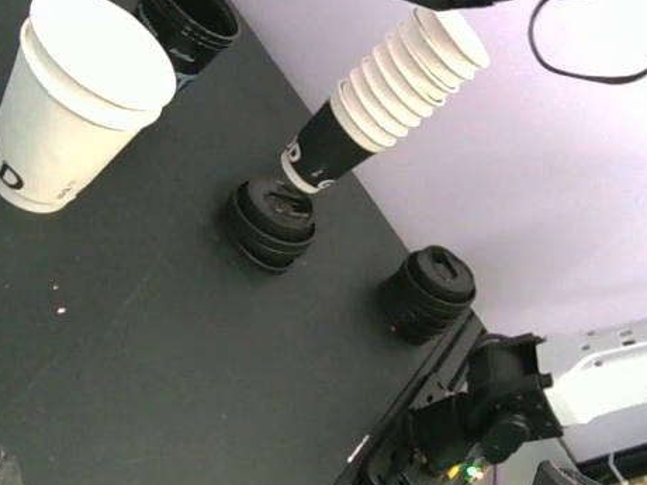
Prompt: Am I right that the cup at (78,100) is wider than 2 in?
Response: yes

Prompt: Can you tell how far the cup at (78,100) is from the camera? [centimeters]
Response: 31.1

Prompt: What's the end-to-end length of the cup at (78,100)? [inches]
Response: 5.7

